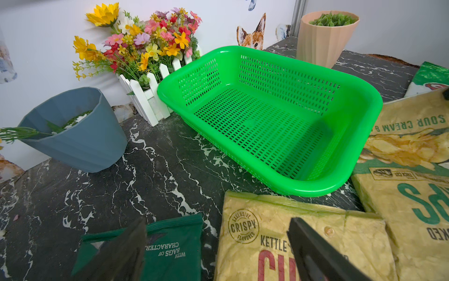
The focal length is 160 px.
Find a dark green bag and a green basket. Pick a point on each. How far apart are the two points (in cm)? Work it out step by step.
Dark green bag: pixel (172, 259), depth ≈ 21.2 cm
Green basket: pixel (289, 114), depth ≈ 38.7 cm
Difference in the image plane ≈ 31.2 cm
Depth difference = 38.7 - 21.2 = 17.5 cm
Total distance = √(difference in the image plane² + depth difference²) = √(31.2² + 17.5²) = 35.8 cm
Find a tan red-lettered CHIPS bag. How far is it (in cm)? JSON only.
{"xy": [255, 256], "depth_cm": 20.8}
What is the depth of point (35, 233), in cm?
27.3
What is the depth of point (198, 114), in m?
0.422
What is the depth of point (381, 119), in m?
0.312
